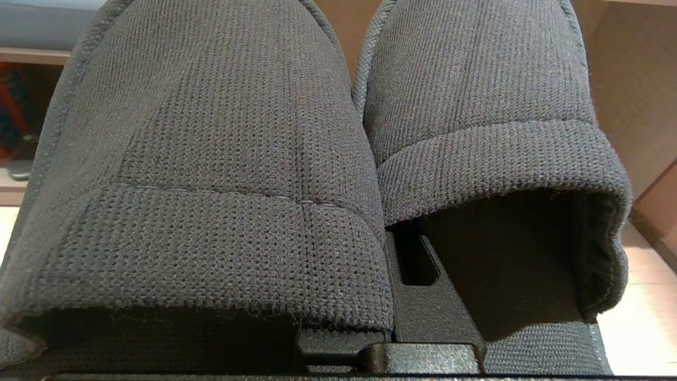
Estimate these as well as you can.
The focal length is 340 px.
farther object (the surface at (602,89) | the surface at (655,208)) = The surface at (602,89)
distance from the surface at (609,79) to the surface at (643,231) = 0.518 meters
spatial distance the surface at (655,208) to the surface at (602,89) = 0.442 meters
nearer item, the surface at (33,17) vs the surface at (643,231) = The surface at (33,17)
lens-to-surface at (609,79) distance = 1.146 meters
